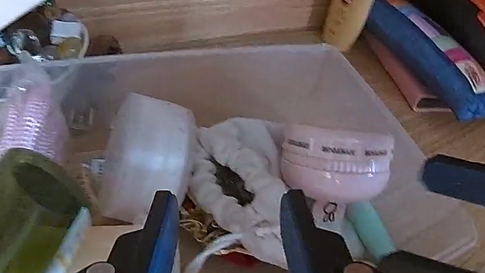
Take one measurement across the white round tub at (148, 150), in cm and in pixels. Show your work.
True size ~ 4.0 cm
Opposite edges: (104, 152), (191, 170)
Apparent size = sqrt((191 - 104)**2 + (170 - 152)**2) = 89 px
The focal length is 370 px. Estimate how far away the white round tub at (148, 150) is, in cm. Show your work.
Depth = focal length * true size / apparent size = 370 * 4.0 / 89 = 16.6 cm
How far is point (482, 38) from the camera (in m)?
0.312
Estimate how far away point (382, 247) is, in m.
0.195
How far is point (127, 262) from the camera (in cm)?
8.4
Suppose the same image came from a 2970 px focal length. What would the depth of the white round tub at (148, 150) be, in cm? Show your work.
Depth = focal length * true size / apparent size = 2970 * 4.0 / 89 = 133.5 cm
